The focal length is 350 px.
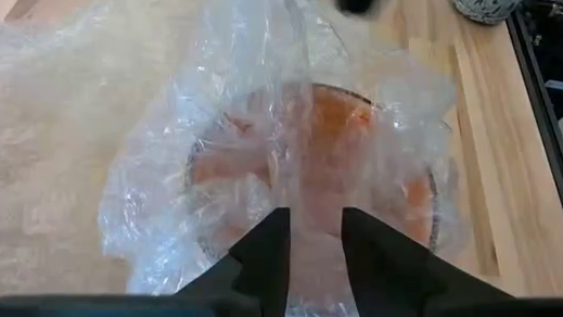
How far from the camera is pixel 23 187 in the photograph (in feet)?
0.700

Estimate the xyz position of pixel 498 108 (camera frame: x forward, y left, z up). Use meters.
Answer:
(0.305, -0.191, 0.044)

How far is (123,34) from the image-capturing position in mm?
282

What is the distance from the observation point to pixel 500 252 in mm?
238

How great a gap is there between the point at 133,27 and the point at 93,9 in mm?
40

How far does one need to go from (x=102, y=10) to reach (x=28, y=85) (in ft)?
0.293

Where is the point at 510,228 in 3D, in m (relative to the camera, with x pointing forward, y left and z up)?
(0.249, -0.165, -0.050)

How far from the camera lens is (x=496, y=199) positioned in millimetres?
259

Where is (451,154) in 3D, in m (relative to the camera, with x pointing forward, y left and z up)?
(0.274, -0.134, 0.003)

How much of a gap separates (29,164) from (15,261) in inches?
2.38

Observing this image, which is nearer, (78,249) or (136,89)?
(78,249)

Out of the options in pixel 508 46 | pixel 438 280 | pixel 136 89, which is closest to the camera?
pixel 438 280

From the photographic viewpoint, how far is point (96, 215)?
211 mm

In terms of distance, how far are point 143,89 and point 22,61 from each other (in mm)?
91

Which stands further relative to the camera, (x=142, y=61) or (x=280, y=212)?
(x=142, y=61)

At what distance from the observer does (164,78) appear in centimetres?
26.4

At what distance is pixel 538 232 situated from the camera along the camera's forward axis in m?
0.250

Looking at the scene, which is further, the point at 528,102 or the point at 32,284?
the point at 528,102

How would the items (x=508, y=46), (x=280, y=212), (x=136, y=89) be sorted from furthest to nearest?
(x=508, y=46) > (x=136, y=89) > (x=280, y=212)

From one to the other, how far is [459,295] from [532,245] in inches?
9.59

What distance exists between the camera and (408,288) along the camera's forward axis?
63 mm

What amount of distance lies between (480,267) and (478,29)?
249mm

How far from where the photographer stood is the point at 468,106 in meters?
0.300
